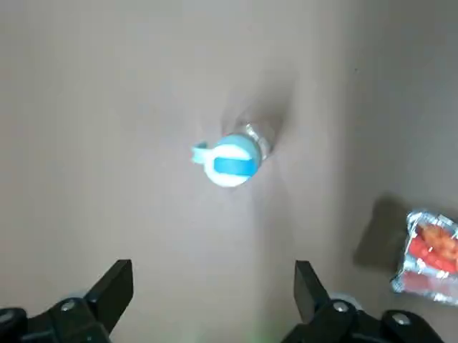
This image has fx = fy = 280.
Operator: Aligning with the seasoning bottle at column 235, row 156. Lateral correction? Vertical correction? Answer in a sentence.
Robot: Jog 12 millimeters to the right and 50 millimeters up.
Operator: With 300 millimeters more along my pointing direction, would I still be short of the seasoning bottle at column 235, row 156?
Robot: no
